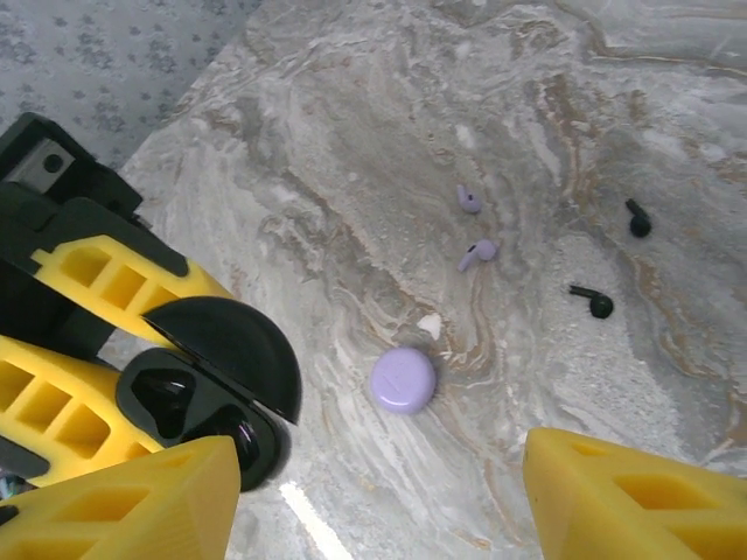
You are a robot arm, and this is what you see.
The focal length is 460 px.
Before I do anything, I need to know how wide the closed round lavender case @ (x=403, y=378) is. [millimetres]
49 millimetres
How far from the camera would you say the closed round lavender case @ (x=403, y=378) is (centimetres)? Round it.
33 centimetres
